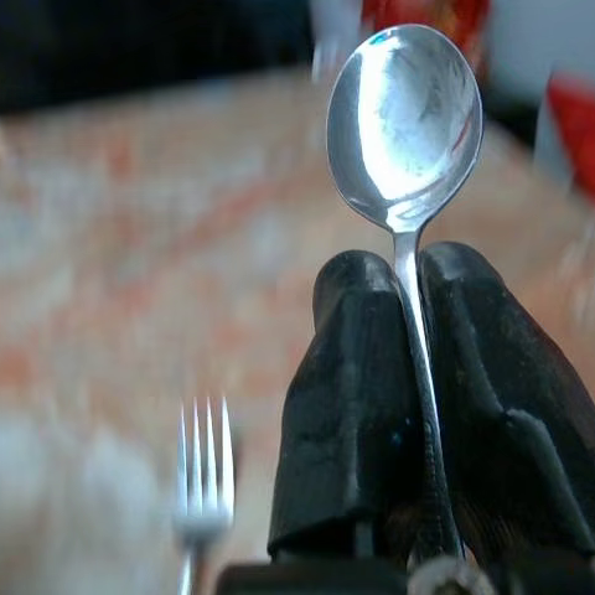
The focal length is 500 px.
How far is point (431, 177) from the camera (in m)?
0.113
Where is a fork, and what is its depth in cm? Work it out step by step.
Location: (205, 492)
Edge pixels: (177, 497), (233, 497)
Span in the image = 233 − 177 = 56 px
Actual span ≈ 2.1 cm
Distance = focal length × actual span ÷ span in the image = 500 × 2.1 ÷ 56 = 18.8 cm
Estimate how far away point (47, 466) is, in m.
0.213
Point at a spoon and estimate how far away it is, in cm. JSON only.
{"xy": [403, 108], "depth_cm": 11.5}
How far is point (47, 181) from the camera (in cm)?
49.8
